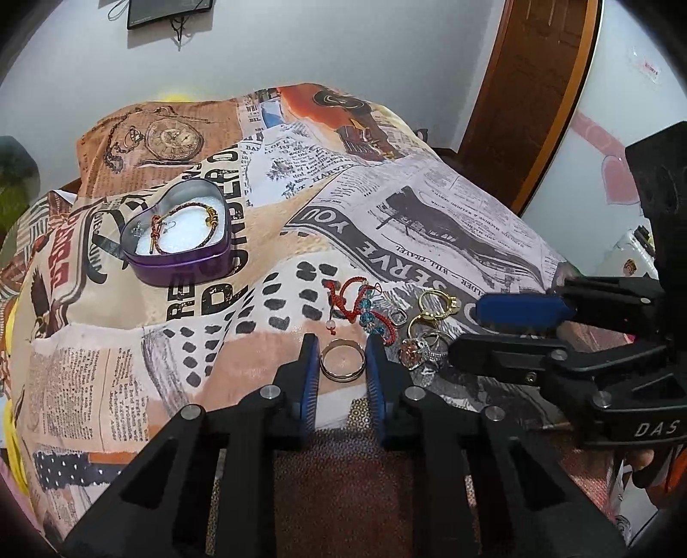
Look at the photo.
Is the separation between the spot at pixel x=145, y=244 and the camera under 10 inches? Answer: Yes.
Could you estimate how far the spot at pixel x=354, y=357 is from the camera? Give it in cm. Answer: The camera is 12.1 centimetres from the spot at pixel x=354, y=357.
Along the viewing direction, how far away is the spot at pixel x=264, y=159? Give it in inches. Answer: 11.8 inches.
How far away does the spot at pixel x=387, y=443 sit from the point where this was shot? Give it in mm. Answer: I'd say 66 millimetres.
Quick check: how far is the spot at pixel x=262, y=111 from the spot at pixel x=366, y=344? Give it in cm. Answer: It comes to 69.0 centimetres.
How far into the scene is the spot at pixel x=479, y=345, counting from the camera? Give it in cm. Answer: Approximately 9.7 centimetres.
